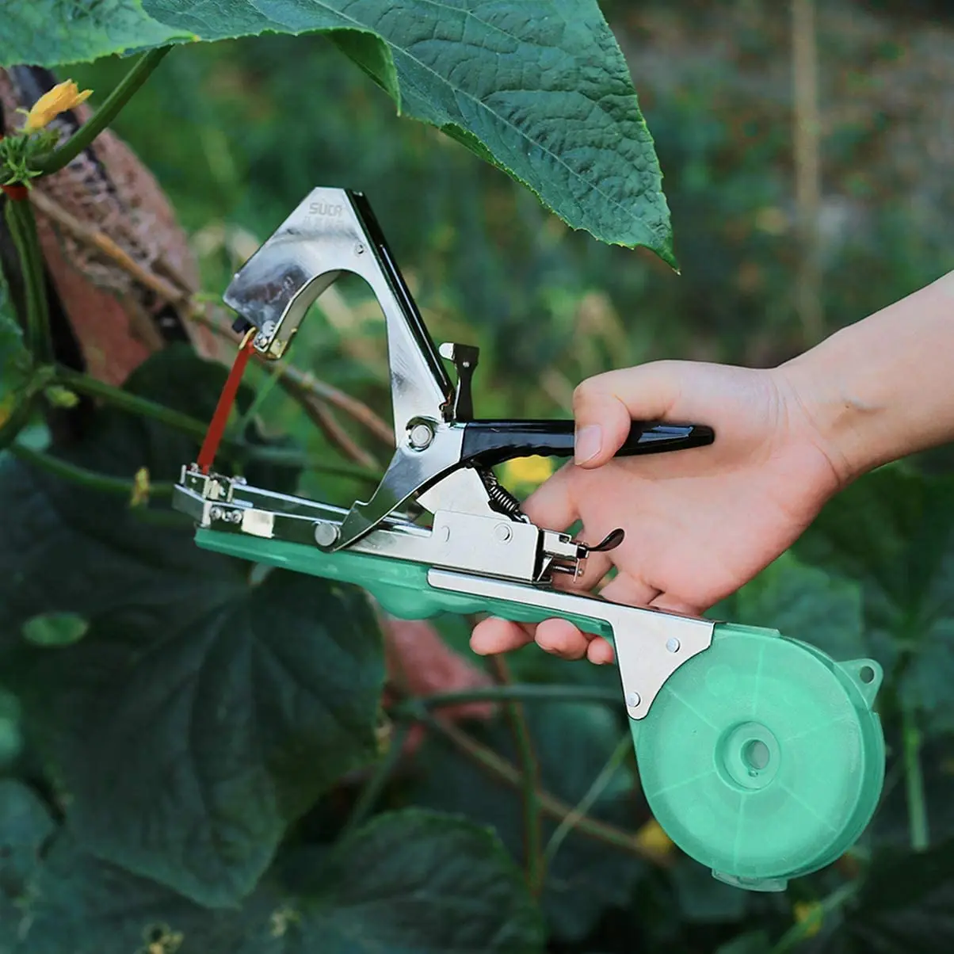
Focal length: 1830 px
Can u tell how long the black rubber handle grip is
(Unit: centimetres) Reply in plain English.
Roughly 9.6 centimetres at its longest.
how big is the garden tapener tool lengthwise
(Unit: centimetres) Reply in plain English.
Approximately 31.3 centimetres.
Any idea how far the black rubber handle grip at (562, 440) is from the green plastic housing at (706, 730)? (Unit: centimetres) Reply in plain English.
12.4 centimetres or so.
